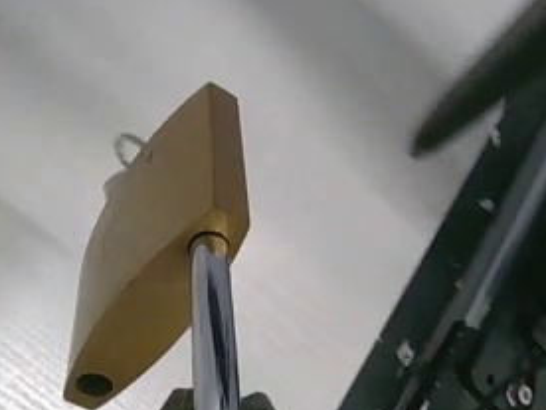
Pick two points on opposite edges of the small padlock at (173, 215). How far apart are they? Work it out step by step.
Actual size ≈ 7.3 cm
Edge pixels: (65, 382), (239, 114)
Apparent size = √((239 - 65)² + (382 - 114)²) = 320 px
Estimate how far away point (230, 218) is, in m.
0.147
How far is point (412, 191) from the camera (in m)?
0.425
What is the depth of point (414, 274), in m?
0.437
